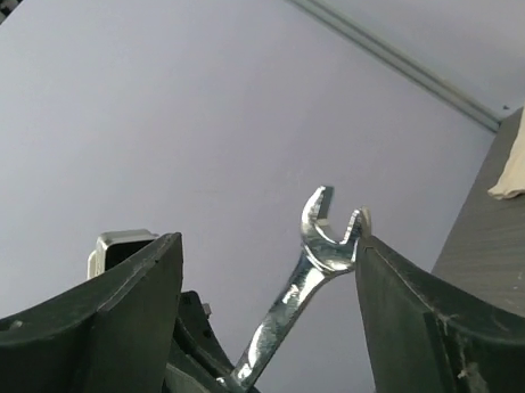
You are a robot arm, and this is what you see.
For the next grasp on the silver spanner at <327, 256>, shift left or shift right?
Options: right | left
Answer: right
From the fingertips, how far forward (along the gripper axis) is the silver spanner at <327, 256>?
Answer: 0.9 cm
